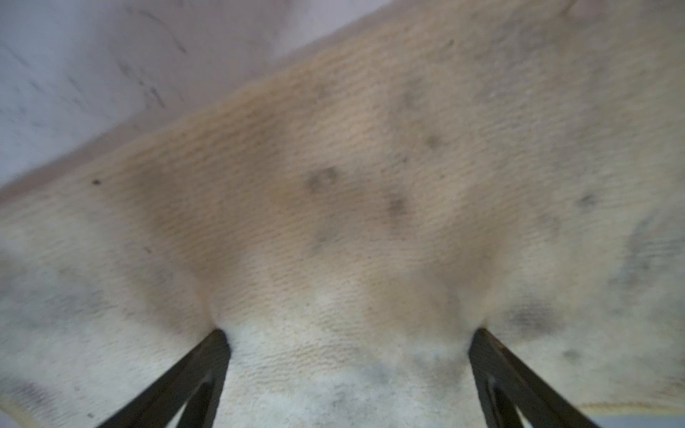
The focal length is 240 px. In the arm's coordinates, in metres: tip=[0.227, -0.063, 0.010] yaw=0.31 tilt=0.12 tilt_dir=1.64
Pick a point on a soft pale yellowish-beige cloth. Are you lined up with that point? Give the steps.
Soft pale yellowish-beige cloth: at (441, 183)
Where the gripper would land: (346, 347)
Gap right in the image ≈ 0.030 m
Gap up in the image ≈ 0.063 m
Image right, in the arm's axes = (cos(yaw), sin(yaw)) = (cos(0.31), sin(0.31)) = (0.952, 0.305)
Image up, in the arm's axes = (-sin(yaw), cos(yaw)) = (-0.305, 0.952)
Move = gap right · image right + gap up · image up = 0.030 · (0.952, 0.305) + 0.063 · (-0.305, 0.952) = (0.009, 0.069) m
Goal = tip + move = (0.227, -0.063) + (0.009, 0.069) = (0.236, 0.006) m
Distance to move = √(0.009² + 0.069²) = 0.070 m
Lined up (within 0.02 m)? 0.070 ≥ 0.02, so no
